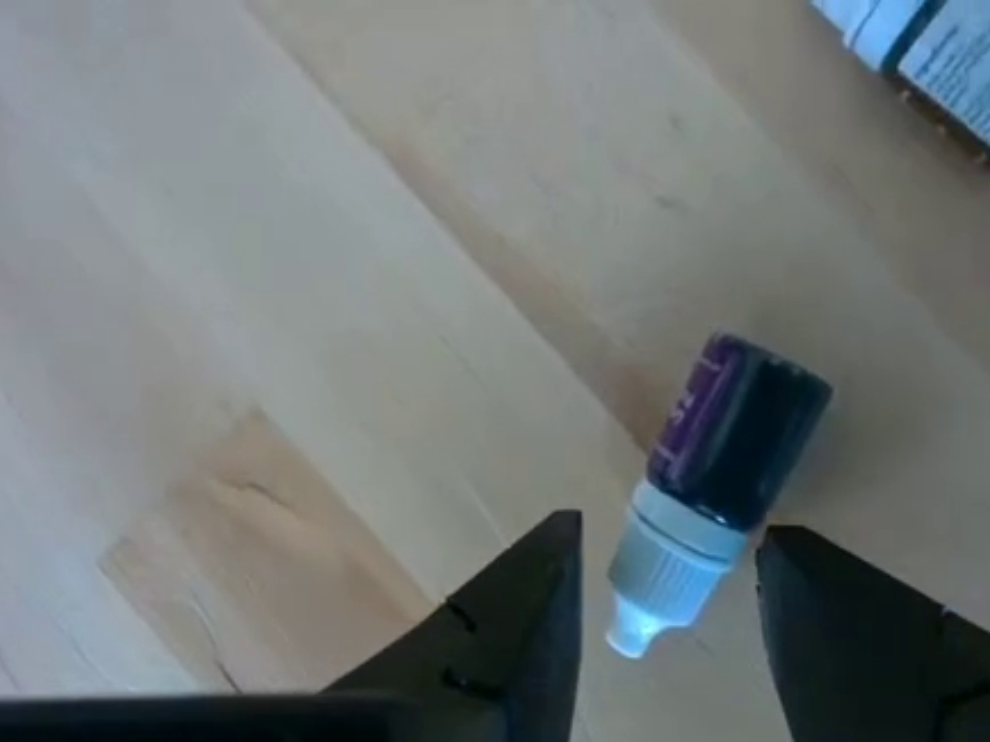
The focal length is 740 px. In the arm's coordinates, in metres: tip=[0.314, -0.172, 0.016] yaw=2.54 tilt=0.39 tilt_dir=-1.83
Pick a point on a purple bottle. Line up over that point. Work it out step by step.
Purple bottle: at (721, 466)
Spot straight below the gripper: (676, 548)
Error right in the picture ≈ 0.007 m
Error up in the picture ≈ 0.013 m
Picture right, in the arm's axes = (cos(yaw), sin(yaw)) = (cos(2.54), sin(2.54)) = (-0.824, 0.566)
Picture up, in the arm's axes = (-sin(yaw), cos(yaw)) = (-0.566, -0.824)
Move = error right * picture right + error up * picture up = 0.007 * (-0.824, 0.566) + 0.013 * (-0.566, -0.824) = (-0.013, -0.007) m
New position = tip + move = (0.314, -0.172) + (-0.013, -0.007) = (0.301, -0.179) m
Distance to move = sqrt((-0.013)^2 + (-0.007)^2) = 0.015 m
Already lined up (within 0.02 m)? 0.015 < 0.02, so yes
